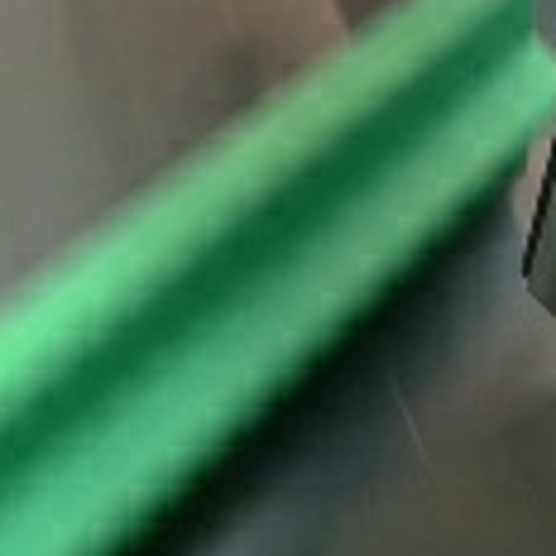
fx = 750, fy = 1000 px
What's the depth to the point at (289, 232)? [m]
0.123
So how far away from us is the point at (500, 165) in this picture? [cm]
13.4
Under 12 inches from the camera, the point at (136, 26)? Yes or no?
yes
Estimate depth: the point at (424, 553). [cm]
10.5
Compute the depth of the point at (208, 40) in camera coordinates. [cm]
17.6
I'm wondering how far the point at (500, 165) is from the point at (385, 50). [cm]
2.7
